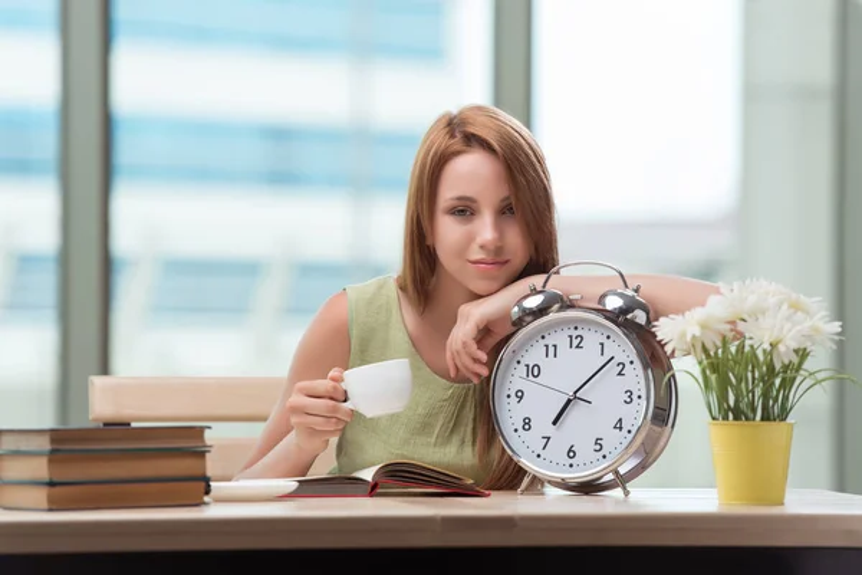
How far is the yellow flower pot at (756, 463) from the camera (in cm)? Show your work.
Edge pixels: (712, 458), (790, 458)
Physical size ~ 8.4 cm
Size in pixels = 790 - 712 = 78 px
Focal length ~ 2300 px
Distance = focal length * physical size / size in pixels = 2300 * 8.4 / 78 = 247.7 cm
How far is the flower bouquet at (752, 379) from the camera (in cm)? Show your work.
Edge pixels: (707, 301), (783, 502)
Physical size ~ 23.2 cm
Size in pixels = sqrt((783 - 707)**2 + (502 - 301)**2) = 215 px
Distance = focal length * physical size / size in pixels = 2300 * 23.2 / 215 = 248.2 cm
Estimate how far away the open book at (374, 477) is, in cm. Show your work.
Edge pixels: (286, 494), (489, 492)
Physical size ~ 22.4 cm
Size in pixels = sqrt((489 - 286)**2 + (494 - 492)**2) = 203 px
Distance = focal length * physical size / size in pixels = 2300 * 22.4 / 203 = 253.8 cm
